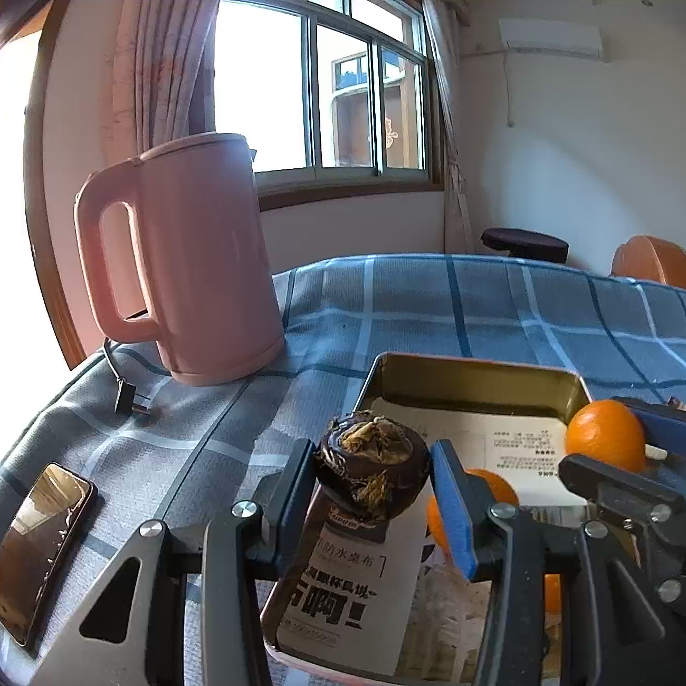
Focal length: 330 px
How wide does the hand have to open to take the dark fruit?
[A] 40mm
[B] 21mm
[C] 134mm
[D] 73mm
A
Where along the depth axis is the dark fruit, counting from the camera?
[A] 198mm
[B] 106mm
B
